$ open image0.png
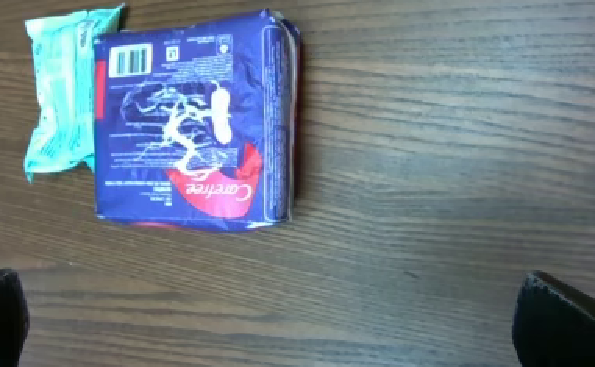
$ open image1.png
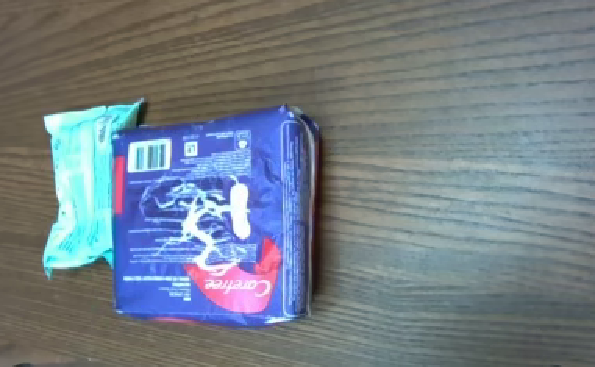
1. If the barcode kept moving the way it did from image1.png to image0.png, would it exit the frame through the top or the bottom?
the top
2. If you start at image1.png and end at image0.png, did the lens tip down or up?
down
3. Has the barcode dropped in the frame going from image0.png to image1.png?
yes
